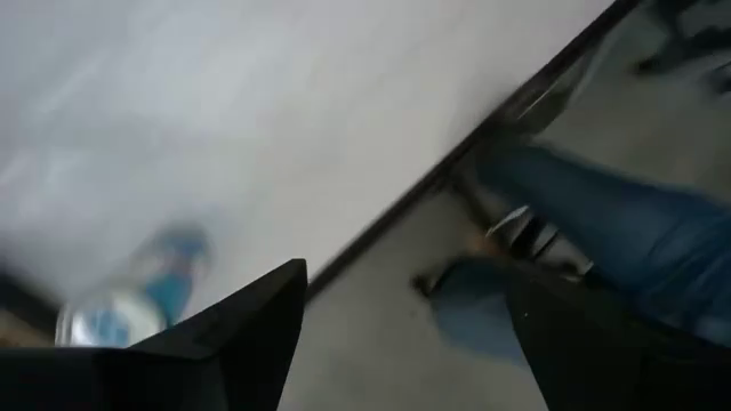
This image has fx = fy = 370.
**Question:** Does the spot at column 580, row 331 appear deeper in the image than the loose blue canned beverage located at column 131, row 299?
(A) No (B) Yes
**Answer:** A

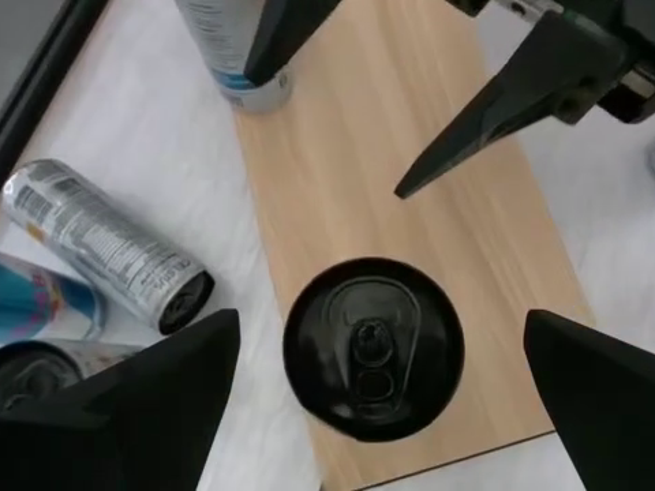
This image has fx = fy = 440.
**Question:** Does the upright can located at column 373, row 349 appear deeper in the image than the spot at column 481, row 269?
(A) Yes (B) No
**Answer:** B

